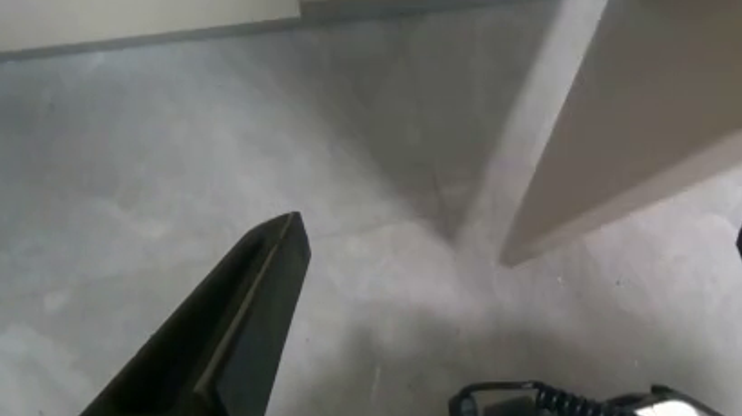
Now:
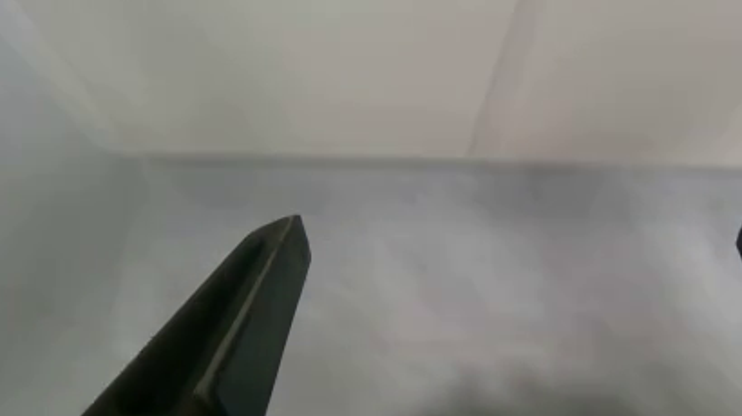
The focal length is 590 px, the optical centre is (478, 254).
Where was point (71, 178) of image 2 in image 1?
out of view
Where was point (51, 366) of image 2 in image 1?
out of view
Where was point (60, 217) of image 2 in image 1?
out of view
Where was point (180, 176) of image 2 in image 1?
out of view
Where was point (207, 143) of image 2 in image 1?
out of view
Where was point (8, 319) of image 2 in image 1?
out of view
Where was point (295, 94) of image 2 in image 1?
out of view
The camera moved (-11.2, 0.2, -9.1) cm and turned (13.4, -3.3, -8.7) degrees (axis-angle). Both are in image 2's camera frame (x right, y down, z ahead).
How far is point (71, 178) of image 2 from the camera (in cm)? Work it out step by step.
In image 1: out of view, so can't triangulate
Depth ≈ 59.0 cm
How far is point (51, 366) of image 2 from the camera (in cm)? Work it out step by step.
In image 1: out of view, so can't triangulate
Depth ≈ 56.2 cm
